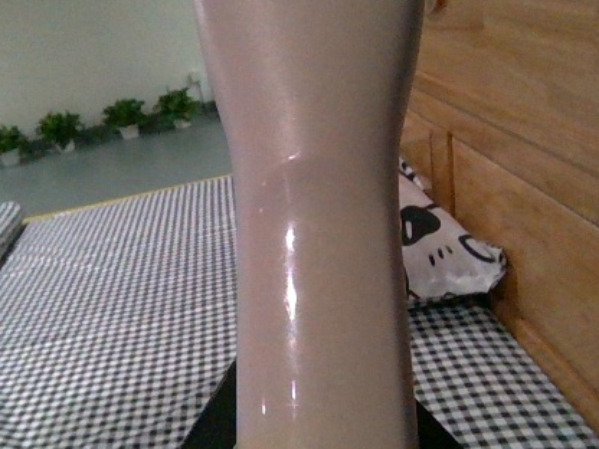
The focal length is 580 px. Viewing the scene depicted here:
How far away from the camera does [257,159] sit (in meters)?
0.085

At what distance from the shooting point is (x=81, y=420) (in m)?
0.827

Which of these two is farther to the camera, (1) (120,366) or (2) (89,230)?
(2) (89,230)

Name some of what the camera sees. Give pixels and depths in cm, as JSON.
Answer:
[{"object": "checkered bed", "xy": [84, 341], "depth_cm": 102.7}]

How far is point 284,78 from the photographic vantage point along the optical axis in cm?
8.5

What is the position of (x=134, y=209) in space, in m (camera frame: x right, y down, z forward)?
(-0.470, -0.043, 1.603)

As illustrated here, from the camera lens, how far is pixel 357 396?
0.071 meters

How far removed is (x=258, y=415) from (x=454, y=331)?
2.827 ft

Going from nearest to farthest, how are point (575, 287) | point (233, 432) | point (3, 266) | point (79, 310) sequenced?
point (233, 432) < point (575, 287) < point (79, 310) < point (3, 266)

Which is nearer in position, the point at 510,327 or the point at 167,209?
the point at 510,327

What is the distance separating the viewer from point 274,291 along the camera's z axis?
77 mm

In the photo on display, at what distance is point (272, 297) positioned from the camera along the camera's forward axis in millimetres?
77

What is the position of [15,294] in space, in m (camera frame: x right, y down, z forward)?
(-0.646, 0.158, 1.247)

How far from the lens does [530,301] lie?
807 mm

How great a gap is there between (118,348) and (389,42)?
99.0cm

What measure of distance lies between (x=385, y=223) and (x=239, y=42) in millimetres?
36

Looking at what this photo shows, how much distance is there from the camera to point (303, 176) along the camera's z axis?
80 mm

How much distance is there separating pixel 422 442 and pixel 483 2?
0.794 m
